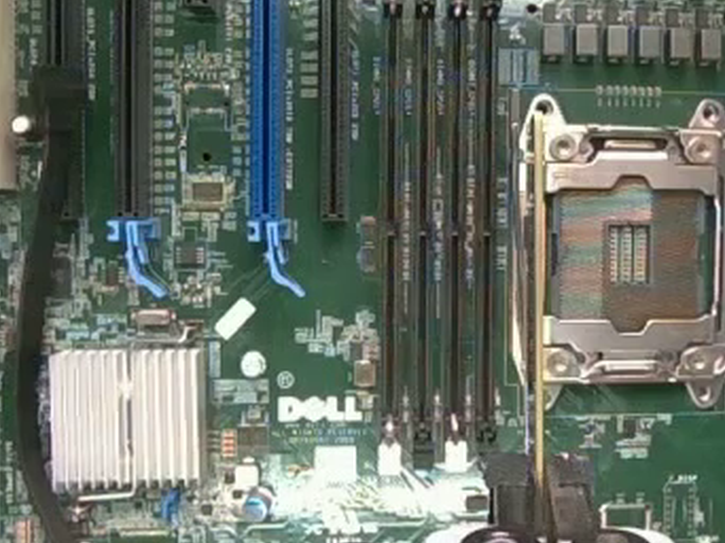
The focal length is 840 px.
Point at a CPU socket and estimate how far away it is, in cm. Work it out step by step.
Pixel: (641, 302)
Edge pixels: (624, 382), (631, 128)
Size in pixels = √((631 − 624)² + (382 − 128)²) = 254 px
Real size ≈ 8.3 cm
Distance = focal length × real size ÷ size in pixels = 840 × 8.3 ÷ 254 = 27.4 cm
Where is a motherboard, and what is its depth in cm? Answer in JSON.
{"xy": [414, 206], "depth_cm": 26.7}
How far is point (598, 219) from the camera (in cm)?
27.4
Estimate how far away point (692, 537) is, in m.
0.284
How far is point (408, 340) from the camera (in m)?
0.269
